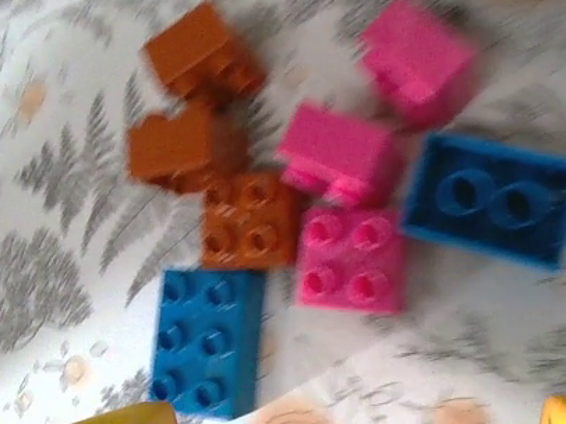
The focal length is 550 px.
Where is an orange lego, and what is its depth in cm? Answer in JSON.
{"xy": [195, 56], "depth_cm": 18.4}
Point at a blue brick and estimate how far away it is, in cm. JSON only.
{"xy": [483, 195], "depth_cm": 16.1}
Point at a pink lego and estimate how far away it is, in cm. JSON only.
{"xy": [418, 60], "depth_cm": 16.2}
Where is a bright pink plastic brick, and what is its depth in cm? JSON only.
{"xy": [343, 158], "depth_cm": 16.3}
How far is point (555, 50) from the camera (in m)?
0.183
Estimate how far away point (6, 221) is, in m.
0.235
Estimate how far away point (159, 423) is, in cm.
8.6
